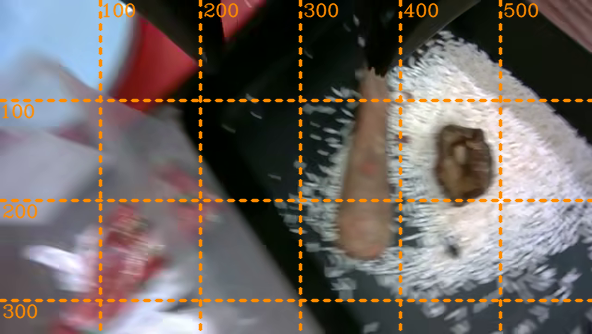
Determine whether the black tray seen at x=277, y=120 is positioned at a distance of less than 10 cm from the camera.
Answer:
Nope.
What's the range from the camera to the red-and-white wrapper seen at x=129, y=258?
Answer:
20.3 cm.
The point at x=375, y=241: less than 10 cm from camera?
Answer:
Nope.
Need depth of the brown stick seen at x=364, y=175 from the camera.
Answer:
17.0 cm.
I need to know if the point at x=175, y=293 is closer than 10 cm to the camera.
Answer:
Nope.
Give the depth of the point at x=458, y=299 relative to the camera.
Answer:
17.3 cm.
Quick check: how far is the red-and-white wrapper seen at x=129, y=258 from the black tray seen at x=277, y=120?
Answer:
13.9 cm.
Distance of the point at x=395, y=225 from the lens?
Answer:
18.7 cm.
